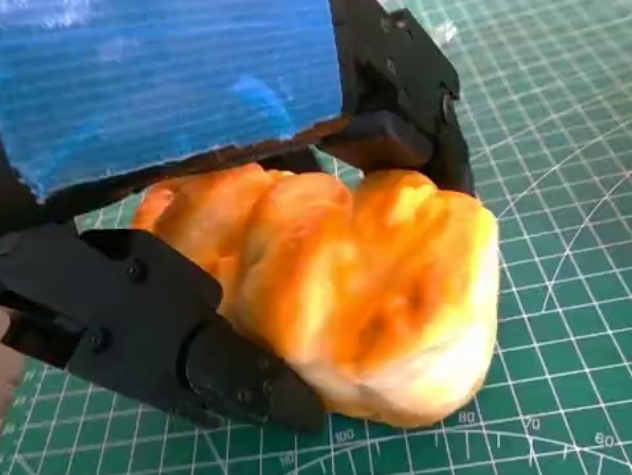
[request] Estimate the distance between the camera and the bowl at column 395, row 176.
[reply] I'd need a view that shows the bowl, and this one doesn't.
[request] What's the z-distance of the bread at column 349, row 289 from the camera?
[reply] It's roughly 11.3 cm from the lens.
